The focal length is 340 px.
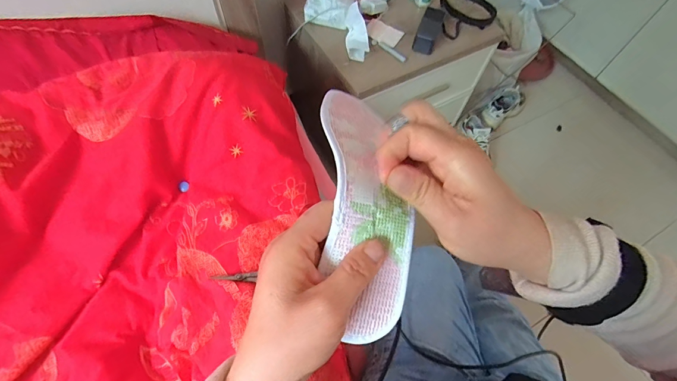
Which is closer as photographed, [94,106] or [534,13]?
[94,106]

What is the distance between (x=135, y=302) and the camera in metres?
0.51

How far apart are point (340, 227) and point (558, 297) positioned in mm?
159

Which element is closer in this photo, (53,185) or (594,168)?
(53,185)

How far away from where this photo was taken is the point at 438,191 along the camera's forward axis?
22.3 cm

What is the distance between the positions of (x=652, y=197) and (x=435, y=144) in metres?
1.67

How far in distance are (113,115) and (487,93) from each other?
118.7 cm

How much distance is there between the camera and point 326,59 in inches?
34.67

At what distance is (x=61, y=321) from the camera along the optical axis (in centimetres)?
48.0

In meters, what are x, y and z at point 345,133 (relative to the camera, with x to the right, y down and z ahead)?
(0.006, -0.047, 0.282)

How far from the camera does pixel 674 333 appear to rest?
0.24 metres

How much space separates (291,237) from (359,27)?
806 millimetres

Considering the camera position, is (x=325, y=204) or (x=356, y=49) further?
(x=356, y=49)

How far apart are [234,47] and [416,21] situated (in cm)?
50.4

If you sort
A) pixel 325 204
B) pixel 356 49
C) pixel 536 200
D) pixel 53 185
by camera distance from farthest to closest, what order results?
pixel 536 200, pixel 356 49, pixel 53 185, pixel 325 204

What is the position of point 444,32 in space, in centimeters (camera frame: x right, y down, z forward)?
(28.7, -42.7, 92.4)

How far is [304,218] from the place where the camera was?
0.22m

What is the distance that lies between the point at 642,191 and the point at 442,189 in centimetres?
165.1

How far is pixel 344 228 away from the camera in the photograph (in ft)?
0.76

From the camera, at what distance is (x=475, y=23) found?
985 mm

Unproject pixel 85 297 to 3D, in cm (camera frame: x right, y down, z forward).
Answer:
(-37.0, 15.6, 50.0)

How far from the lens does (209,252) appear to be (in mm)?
498

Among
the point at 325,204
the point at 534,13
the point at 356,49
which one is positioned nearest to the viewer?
the point at 325,204
